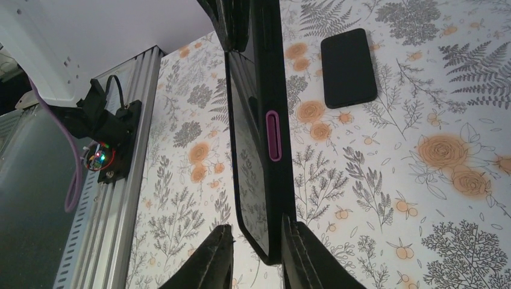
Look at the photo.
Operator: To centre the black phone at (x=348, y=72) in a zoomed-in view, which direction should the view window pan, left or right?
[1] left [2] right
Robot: [2]
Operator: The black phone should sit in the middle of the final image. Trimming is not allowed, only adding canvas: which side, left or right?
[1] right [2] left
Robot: [1]
